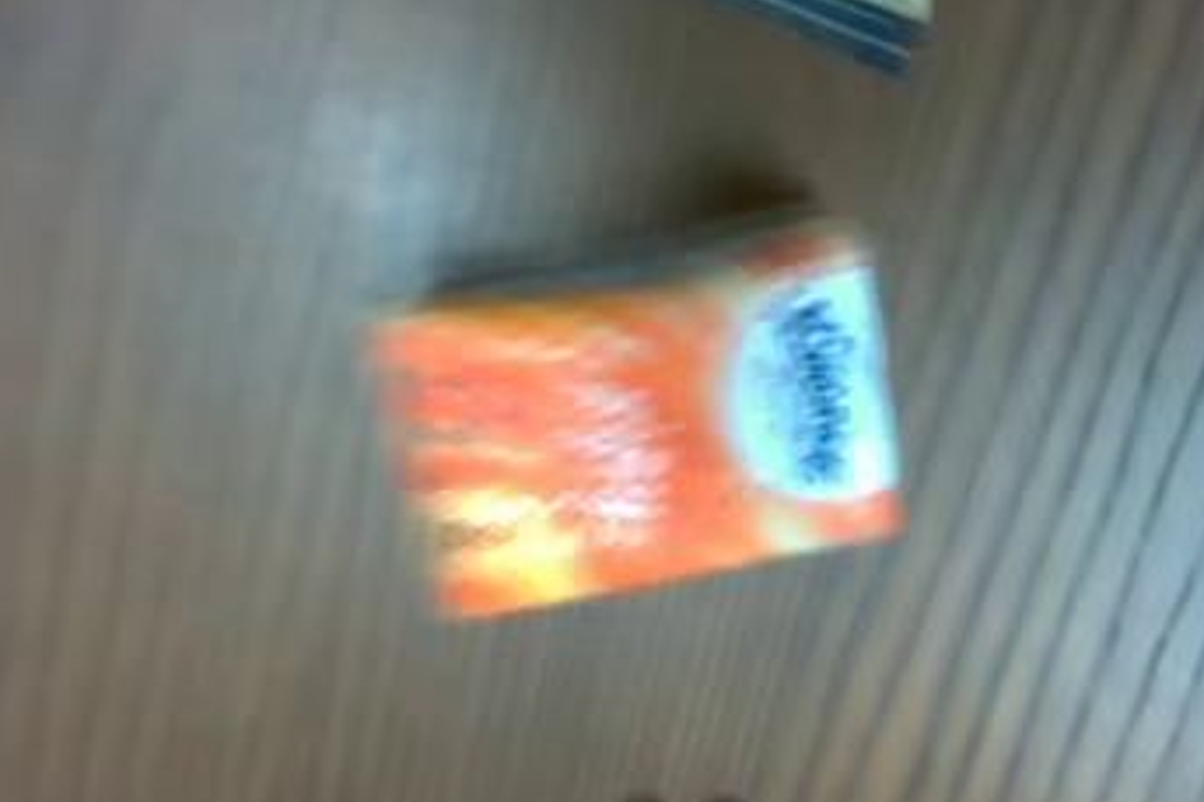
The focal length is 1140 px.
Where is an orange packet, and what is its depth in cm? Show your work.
Pixel: (642, 429)
Edges: (617, 288), (680, 575)
Apparent size = sqrt((680 - 617)**2 + (575 - 288)**2) = 294 px
Physical size ~ 4.6 cm
Depth = focal length * physical size / apparent size = 1140 * 4.6 / 294 = 17.8 cm
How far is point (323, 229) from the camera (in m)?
0.182
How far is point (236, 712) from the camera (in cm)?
21.0
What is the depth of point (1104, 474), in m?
0.200
